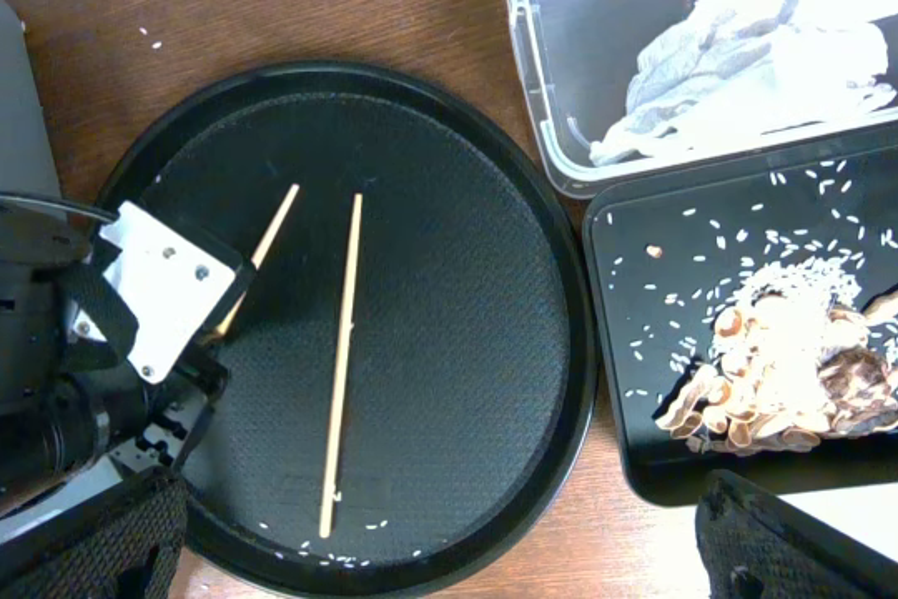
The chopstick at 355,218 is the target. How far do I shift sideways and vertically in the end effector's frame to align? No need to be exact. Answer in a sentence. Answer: To center the chopstick at 355,218 on the tool axis, the gripper moves 6cm to the left and 3cm down.
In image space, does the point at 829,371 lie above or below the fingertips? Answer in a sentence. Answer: In the photo, the point at 829,371 is above the fingertips.
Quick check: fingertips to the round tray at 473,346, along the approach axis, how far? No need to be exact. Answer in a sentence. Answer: In the pointing direction, the distance still to close between the jaws and the round tray is 24cm.
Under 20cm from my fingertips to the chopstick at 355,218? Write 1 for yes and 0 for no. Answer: 0
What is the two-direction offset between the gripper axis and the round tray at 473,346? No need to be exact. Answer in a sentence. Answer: To center the round tray at 473,346 on the tool axis, the gripper moves 2cm to the right and 10cm down.
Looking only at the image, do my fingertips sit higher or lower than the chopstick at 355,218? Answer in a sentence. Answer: In the image, the fingertips appear lower than the chopstick at 355,218.
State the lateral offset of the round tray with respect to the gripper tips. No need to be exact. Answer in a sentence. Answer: The TCP must translate sideways to align with the round tray, by 2cm to the right.
